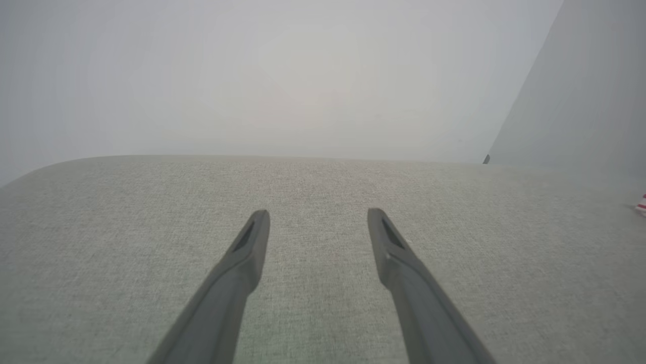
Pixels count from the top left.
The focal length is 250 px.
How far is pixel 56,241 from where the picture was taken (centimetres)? 19.2 cm
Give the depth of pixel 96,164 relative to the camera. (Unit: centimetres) 30.2 cm
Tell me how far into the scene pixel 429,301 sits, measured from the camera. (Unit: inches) 2.4 in
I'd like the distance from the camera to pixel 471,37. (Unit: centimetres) 45.4 cm
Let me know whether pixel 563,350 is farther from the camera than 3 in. yes
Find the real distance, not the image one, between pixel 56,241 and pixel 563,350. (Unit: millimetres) 373 mm
